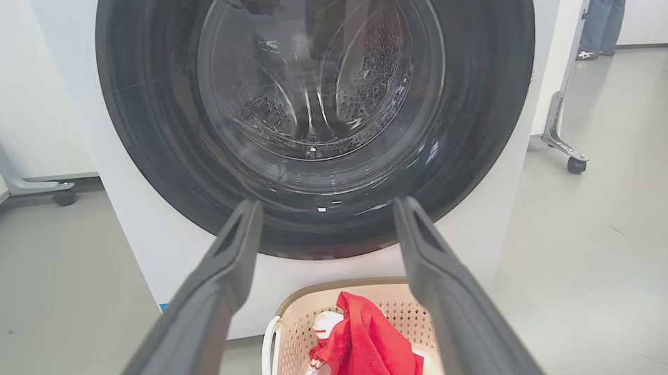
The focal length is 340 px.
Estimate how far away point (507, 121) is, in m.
0.380
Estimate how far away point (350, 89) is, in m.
0.429
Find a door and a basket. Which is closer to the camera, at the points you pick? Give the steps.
Door: pixel (155, 79), depth ≈ 34.7 cm
Basket: pixel (294, 327), depth ≈ 47.1 cm
Compare the depths: 34.7 < 47.1
Closer: door
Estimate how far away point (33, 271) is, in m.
0.730
